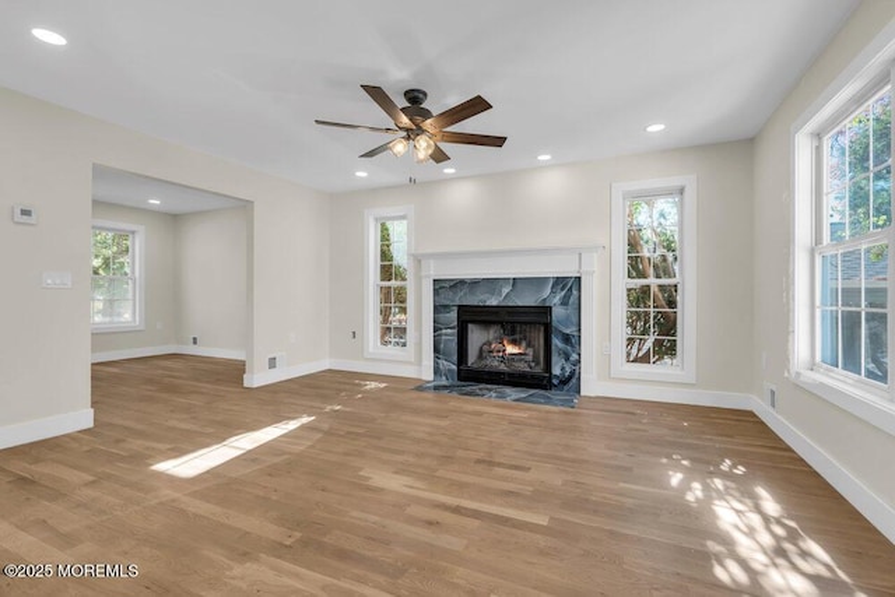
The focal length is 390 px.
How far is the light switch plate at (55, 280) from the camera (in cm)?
314.6
